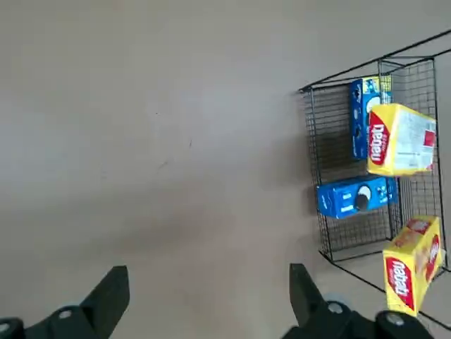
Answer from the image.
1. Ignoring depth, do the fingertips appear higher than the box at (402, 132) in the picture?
No.
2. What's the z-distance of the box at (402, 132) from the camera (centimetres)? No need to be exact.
Looks like 37 centimeters.
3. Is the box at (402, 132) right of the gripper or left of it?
That's right.
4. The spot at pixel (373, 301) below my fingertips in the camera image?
Yes.
